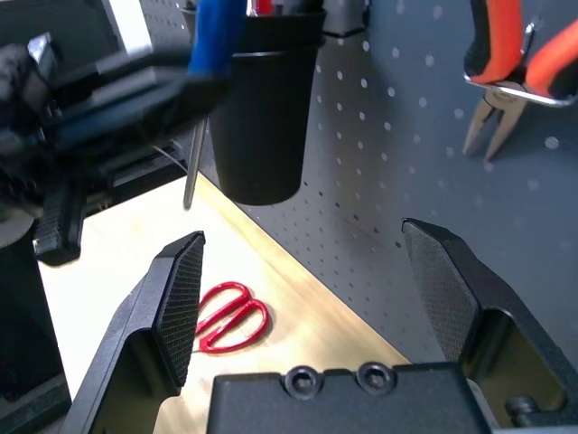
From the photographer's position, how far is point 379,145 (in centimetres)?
26.3

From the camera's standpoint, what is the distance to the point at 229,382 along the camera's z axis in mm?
64

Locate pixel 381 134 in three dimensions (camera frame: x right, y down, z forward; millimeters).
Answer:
(70, -60, 256)

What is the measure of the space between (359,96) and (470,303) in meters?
0.204

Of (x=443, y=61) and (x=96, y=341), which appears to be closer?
(x=443, y=61)

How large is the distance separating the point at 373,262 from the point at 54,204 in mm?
269

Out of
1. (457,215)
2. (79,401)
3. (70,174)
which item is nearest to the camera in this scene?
(79,401)

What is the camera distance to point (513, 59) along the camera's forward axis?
0.435 ft

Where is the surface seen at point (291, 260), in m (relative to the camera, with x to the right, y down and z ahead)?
(0.009, 0.058, 0.469)

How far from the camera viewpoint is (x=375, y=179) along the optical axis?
284mm

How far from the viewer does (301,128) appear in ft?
0.744

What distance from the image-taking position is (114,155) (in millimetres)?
152

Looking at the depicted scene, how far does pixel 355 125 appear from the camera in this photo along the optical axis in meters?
0.273

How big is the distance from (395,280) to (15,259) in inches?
29.80

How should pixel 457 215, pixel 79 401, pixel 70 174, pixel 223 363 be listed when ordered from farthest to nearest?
1. pixel 223 363
2. pixel 457 215
3. pixel 70 174
4. pixel 79 401

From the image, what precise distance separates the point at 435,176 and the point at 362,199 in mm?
79

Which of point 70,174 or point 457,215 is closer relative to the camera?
point 70,174

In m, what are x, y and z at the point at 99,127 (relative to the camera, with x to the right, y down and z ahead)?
(-0.075, -0.036, 0.143)

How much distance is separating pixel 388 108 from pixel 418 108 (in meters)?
0.023

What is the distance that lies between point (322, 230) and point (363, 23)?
21.5 centimetres

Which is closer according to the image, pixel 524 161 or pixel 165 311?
pixel 165 311

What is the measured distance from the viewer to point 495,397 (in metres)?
0.082

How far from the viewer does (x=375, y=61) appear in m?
0.231
